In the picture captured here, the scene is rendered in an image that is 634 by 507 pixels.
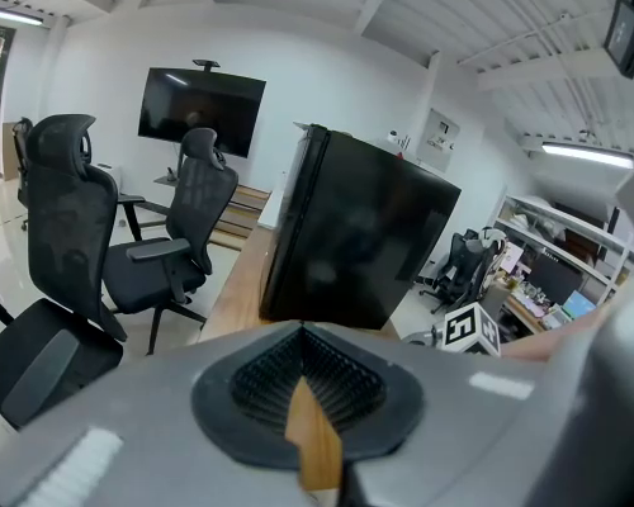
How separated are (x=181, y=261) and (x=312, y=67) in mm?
2062

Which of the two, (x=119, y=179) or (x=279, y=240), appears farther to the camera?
(x=119, y=179)

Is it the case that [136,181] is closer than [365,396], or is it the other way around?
[365,396]

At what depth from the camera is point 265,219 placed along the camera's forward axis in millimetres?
1053

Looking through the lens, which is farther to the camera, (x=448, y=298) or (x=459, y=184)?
(x=448, y=298)

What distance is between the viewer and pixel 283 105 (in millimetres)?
1529

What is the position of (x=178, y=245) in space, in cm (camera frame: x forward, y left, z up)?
(62.0, 52.6, 2.1)

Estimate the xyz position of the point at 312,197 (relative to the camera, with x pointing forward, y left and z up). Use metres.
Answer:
(0.355, 0.007, 0.108)

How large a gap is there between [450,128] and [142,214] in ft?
12.51

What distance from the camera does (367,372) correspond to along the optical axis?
2.79 inches

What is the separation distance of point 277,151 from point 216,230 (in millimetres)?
1145

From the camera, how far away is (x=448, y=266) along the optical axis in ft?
7.28

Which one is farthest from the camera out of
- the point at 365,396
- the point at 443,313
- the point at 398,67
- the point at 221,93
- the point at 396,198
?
the point at 443,313

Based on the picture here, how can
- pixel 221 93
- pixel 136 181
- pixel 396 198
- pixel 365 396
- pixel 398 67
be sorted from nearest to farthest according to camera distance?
1. pixel 365 396
2. pixel 396 198
3. pixel 221 93
4. pixel 398 67
5. pixel 136 181

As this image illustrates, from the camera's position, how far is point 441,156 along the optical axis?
71.62 inches

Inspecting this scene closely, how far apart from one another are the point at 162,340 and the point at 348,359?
4.283 ft

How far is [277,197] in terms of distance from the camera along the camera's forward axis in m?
1.54

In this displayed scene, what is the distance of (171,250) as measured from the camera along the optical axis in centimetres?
58.0

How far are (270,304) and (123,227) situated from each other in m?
2.21

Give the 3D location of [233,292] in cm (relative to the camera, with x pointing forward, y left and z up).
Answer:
(53.8, 24.5, -12.0)

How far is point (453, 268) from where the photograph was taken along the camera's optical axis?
7.152 feet

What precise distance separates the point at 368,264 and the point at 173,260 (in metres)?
0.70

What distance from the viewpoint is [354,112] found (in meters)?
1.63
